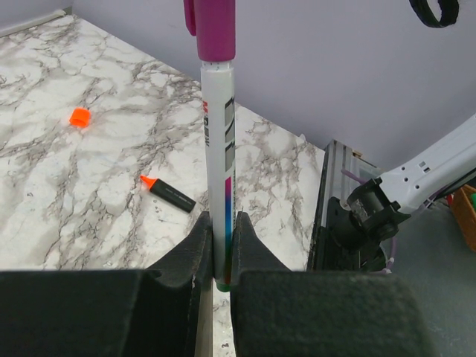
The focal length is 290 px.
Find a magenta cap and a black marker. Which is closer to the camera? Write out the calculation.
Magenta cap: at (209, 18), depth ≈ 7.5 cm
Black marker: at (161, 189), depth ≈ 46.2 cm
Depths: 7.5 < 46.2
Answer: magenta cap
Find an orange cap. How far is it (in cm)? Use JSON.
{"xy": [79, 117], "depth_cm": 49.3}
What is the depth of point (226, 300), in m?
0.045
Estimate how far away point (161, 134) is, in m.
0.560
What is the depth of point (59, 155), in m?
0.447
